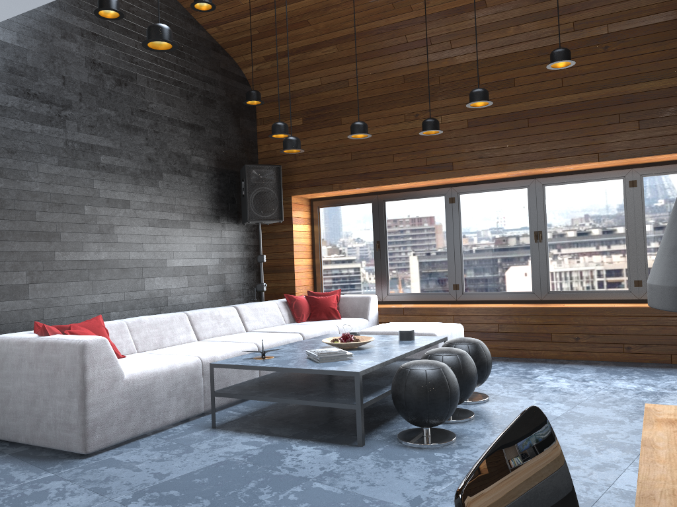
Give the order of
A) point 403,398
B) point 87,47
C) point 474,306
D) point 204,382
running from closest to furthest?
point 403,398, point 204,382, point 87,47, point 474,306

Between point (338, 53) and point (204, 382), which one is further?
point (338, 53)

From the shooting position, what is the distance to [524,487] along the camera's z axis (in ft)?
2.47

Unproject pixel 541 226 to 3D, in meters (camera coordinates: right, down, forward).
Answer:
(2.24, -0.29, 6.45)

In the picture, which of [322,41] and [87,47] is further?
[322,41]

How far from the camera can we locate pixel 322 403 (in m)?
3.49

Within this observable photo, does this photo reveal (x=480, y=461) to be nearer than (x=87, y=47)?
Yes

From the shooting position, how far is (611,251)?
613 cm

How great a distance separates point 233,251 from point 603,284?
13.9ft

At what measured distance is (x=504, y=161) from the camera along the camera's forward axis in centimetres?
620

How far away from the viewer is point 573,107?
231 inches

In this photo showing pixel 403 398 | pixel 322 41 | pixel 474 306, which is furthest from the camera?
pixel 322 41

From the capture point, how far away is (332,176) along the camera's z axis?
284 inches

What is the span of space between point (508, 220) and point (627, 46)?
2089mm

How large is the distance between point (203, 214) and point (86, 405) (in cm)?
364

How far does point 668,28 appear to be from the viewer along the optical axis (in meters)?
5.47

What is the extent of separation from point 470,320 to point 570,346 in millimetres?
1044

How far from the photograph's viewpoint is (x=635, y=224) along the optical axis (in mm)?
6018

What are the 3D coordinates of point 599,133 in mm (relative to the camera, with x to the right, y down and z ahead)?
(2565, -1172, 5752)

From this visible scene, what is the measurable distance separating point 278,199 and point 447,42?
2.63m

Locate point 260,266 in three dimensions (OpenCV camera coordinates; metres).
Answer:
(-0.96, 0.17, 7.15)

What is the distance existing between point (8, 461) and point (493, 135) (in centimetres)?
519

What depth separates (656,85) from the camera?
5515 mm
